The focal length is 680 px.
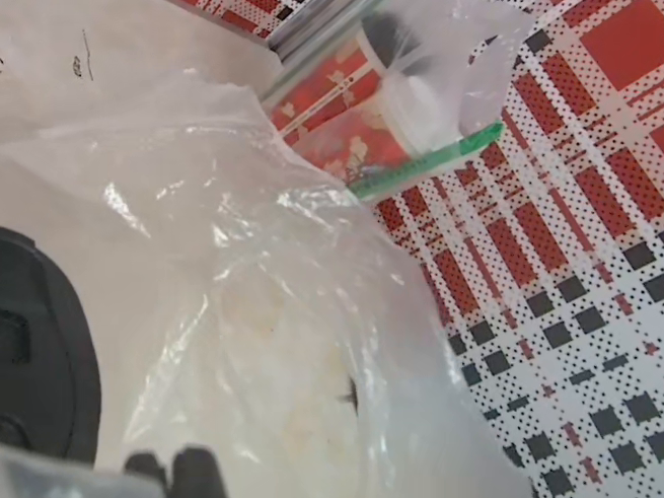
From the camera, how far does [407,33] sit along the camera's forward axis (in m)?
0.649

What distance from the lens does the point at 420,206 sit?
34.06 inches

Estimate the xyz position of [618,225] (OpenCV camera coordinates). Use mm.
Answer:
(265, -30, 758)

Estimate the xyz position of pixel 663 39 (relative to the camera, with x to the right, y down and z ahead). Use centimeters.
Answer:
(31.4, -19.9, 74.2)

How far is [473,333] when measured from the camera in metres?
0.826

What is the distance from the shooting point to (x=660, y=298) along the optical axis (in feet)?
2.425

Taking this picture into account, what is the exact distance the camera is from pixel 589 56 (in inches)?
30.56

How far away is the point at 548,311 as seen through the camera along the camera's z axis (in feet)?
2.584

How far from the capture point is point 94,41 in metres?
0.580

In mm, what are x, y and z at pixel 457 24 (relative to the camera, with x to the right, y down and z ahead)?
(105, -183, 613)

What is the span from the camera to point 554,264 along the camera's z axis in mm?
788

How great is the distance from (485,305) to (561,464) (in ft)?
0.488

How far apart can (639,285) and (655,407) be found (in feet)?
0.327

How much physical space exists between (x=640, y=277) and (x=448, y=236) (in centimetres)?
18.4

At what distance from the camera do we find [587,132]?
2.541ft
